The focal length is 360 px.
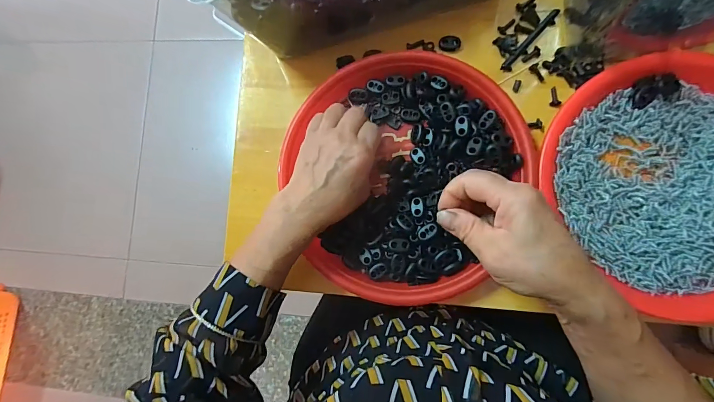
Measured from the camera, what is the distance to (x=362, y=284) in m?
0.352

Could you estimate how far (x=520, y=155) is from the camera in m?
0.331

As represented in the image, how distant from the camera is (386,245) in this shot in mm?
345

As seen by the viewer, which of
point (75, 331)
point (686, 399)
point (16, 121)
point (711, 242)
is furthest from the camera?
point (16, 121)

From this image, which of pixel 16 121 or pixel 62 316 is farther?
pixel 16 121

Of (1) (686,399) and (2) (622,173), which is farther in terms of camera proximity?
(2) (622,173)

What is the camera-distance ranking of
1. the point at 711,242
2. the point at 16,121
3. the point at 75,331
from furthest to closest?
1. the point at 16,121
2. the point at 75,331
3. the point at 711,242

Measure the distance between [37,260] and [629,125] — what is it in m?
1.716

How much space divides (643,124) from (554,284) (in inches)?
8.39

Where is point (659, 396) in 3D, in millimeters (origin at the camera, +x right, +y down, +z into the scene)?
(204, 132, 243)

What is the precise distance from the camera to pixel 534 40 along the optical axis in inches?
14.24

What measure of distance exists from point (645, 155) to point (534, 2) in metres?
0.183

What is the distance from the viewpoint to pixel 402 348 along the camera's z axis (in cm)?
34.1

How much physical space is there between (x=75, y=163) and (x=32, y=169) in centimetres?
13.4

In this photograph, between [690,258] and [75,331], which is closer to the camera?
[690,258]

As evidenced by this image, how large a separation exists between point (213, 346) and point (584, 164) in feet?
1.180

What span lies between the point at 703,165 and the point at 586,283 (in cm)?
19.9

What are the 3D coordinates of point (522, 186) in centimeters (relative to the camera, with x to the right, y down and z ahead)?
(11.1, -1.0, 24.3)

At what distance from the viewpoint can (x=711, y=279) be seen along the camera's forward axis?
31.2 cm

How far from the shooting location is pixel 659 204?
321 mm

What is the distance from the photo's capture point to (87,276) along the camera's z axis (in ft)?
4.580

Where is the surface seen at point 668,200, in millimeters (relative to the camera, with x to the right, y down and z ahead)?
(276, 0, 320)

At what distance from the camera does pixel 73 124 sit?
53.34 inches
